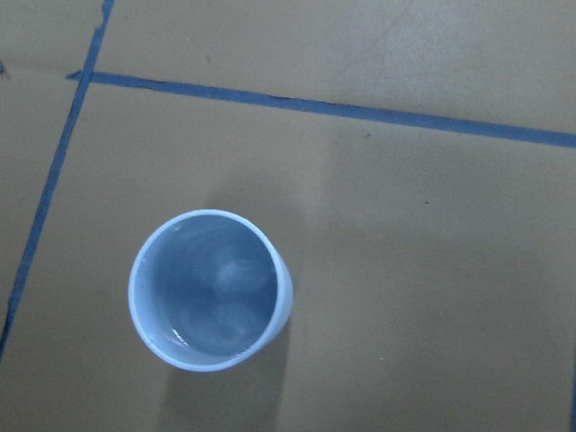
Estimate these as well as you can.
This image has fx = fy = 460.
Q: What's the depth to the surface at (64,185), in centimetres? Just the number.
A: 36.6
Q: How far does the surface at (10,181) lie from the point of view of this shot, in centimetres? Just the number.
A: 37.4
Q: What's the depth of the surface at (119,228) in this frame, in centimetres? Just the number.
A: 35.1
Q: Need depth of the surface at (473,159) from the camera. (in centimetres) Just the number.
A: 32.2
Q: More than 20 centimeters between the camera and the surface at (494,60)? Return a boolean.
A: True
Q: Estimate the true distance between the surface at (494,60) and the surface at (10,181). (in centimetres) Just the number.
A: 39.0
